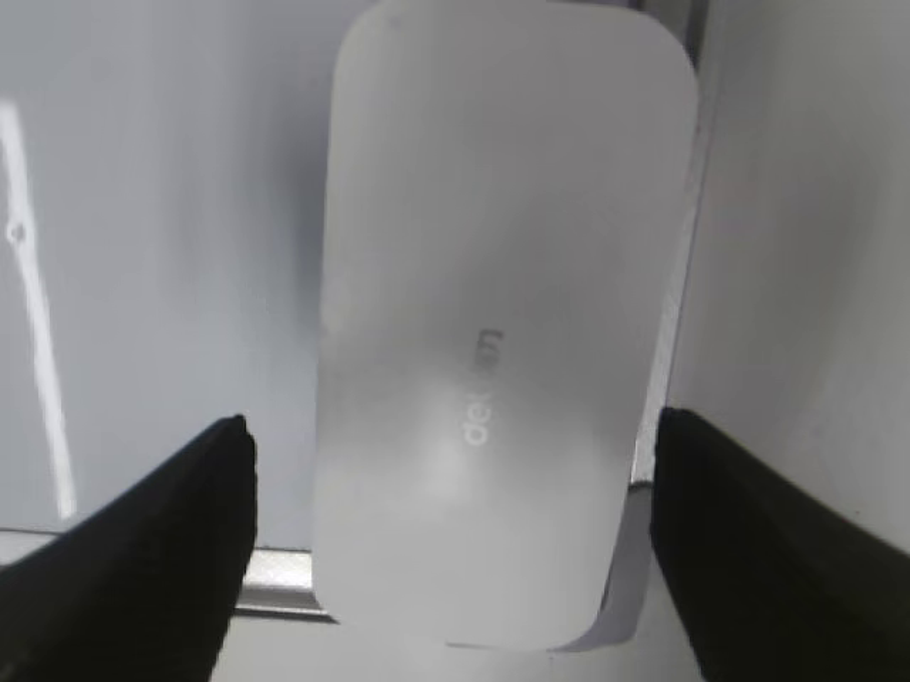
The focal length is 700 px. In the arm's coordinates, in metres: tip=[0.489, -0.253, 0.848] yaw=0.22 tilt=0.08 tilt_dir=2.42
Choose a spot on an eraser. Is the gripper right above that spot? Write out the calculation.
Eraser: at (498, 327)
Spot straight below the gripper: (453, 407)
Offset right in the image: about 0.008 m
Offset up in the image: about 0.017 m
Image right, in the arm's axes = (cos(yaw), sin(yaw)) = (cos(0.22), sin(0.22)) = (0.976, 0.218)
Image up, in the arm's axes = (-sin(yaw), cos(yaw)) = (-0.218, 0.976)
Move = offset right * image right + offset up * image up = 0.008 * (0.976, 0.218) + 0.017 * (-0.218, 0.976) = (0.004, 0.018) m
Goal = tip + move = (0.489, -0.253) + (0.004, 0.018) = (0.493, -0.235) m
Length of the move = sqrt(0.004^2 + 0.018^2) = 0.018 m
Lined up (within 0.02 m)? 0.018 < 0.02, so yes
